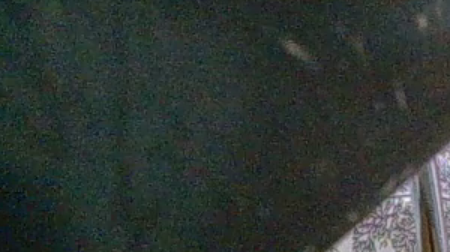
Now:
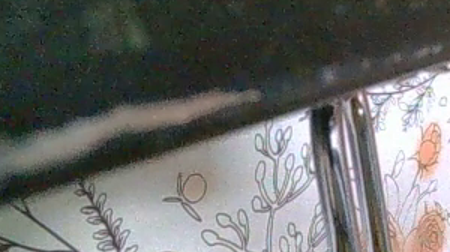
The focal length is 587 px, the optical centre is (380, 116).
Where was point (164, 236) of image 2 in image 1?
out of view
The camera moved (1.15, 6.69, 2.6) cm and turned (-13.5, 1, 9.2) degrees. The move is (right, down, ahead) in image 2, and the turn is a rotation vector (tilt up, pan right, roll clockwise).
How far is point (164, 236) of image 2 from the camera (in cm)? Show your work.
Same point in image 1: out of view, so can't triangulate
Depth: about 12.8 cm
